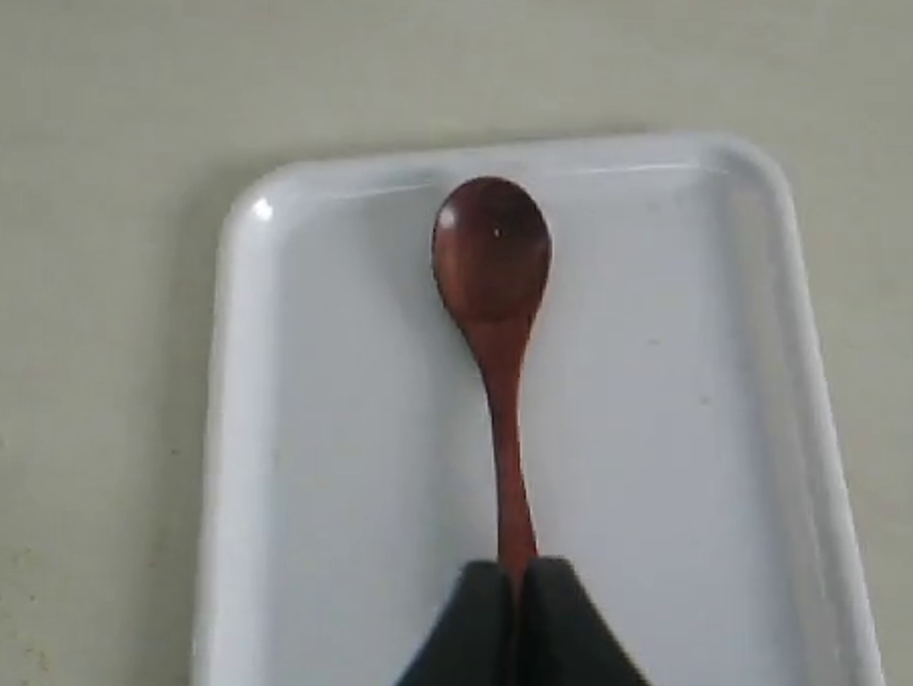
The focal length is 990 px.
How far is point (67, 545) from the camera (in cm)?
32.2
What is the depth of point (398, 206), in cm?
35.8
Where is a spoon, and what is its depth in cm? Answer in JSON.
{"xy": [492, 249], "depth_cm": 33.6}
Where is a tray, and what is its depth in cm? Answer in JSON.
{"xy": [680, 450], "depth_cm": 31.9}
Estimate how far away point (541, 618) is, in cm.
10.0
